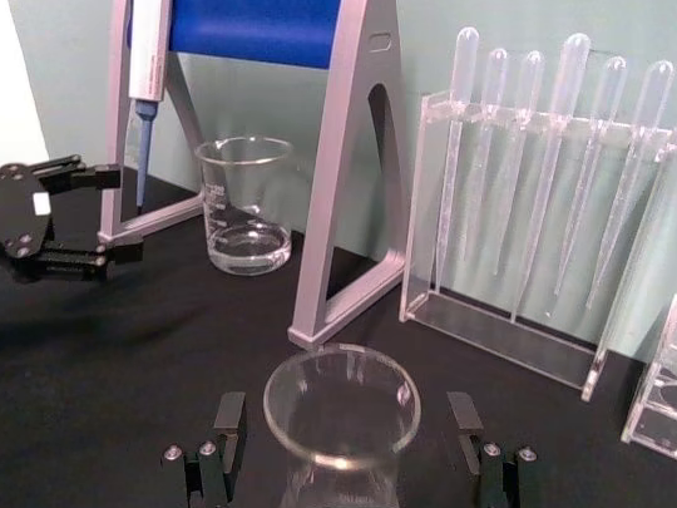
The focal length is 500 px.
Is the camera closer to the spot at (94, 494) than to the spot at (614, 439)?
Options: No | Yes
Yes

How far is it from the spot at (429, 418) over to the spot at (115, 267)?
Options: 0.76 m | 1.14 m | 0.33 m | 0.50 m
0.33 m

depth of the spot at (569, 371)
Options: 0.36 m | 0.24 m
0.36 m

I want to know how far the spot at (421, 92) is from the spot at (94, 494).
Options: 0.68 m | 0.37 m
0.37 m

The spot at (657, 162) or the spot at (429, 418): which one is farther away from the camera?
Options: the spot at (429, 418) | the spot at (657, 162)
the spot at (429, 418)

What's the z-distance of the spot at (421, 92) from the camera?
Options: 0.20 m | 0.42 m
0.42 m

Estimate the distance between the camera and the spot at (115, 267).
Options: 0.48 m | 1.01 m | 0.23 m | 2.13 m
0.48 m

